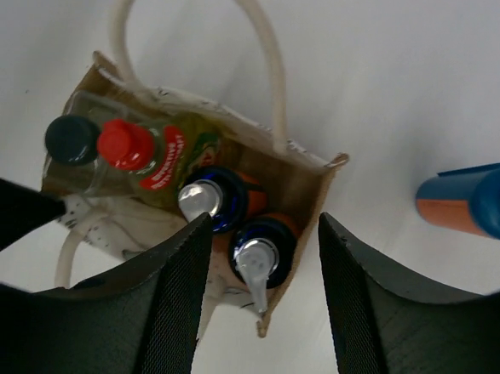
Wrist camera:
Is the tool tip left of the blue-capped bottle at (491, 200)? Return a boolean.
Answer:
True
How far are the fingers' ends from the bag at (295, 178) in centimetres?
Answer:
24.2
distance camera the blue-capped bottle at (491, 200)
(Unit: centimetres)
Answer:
23.5
